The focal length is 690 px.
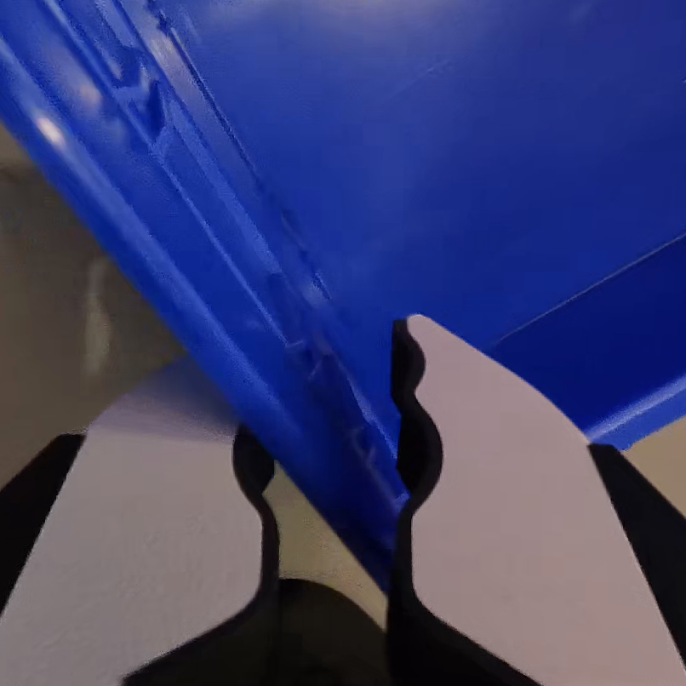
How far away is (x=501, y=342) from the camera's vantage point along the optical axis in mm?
226

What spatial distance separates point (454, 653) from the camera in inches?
2.63

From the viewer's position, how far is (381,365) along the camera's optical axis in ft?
0.700

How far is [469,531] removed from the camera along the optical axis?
80 mm

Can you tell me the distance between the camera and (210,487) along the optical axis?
0.280 feet

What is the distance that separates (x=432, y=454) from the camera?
0.309ft

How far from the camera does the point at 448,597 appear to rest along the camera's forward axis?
2.82 inches

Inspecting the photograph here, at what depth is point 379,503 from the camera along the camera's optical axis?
11.8 centimetres

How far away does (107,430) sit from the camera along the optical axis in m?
0.095

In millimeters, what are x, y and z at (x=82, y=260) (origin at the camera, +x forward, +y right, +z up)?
(175, -66, 20)
